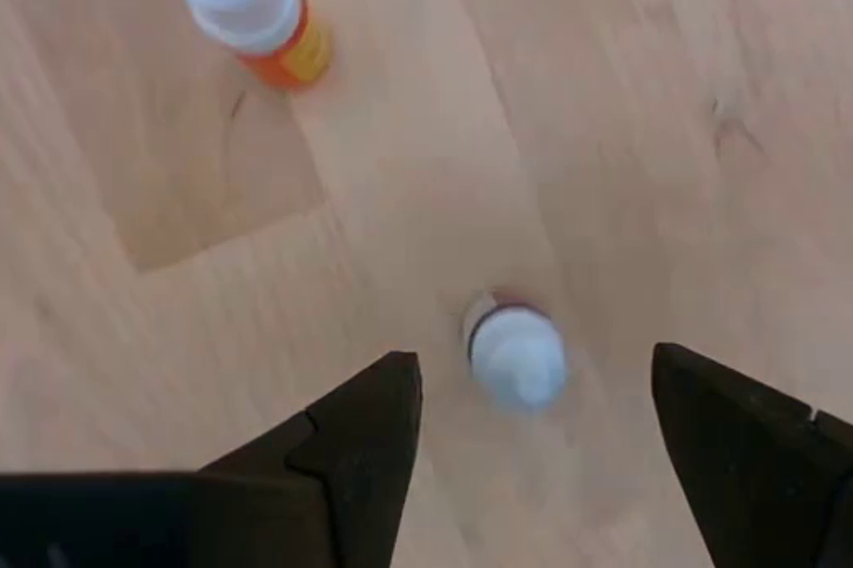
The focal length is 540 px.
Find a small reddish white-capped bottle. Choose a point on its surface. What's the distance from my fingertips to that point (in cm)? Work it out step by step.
Where the fingertips would meet: pixel (539, 362), depth ~ 10.9 cm
Small reddish white-capped bottle: pixel (515, 356), depth ~ 9.5 cm
Forward = object depth - fingertip depth = 9.5 - 10.9 = -1.4 cm
Right of the fingertips ~ -0.6 cm
Down from the fingertips ~ -0.4 cm
Total distance = sqrt(forward**2 + right**2 + down**2) = sqrt((-1.4)**2 + (-0.6)**2 + (-0.4)**2) = 1.6 cm
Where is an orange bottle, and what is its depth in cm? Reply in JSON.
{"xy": [254, 25], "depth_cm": 8.8}
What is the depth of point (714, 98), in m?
0.131
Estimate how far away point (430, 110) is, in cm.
12.6
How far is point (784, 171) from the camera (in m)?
0.134
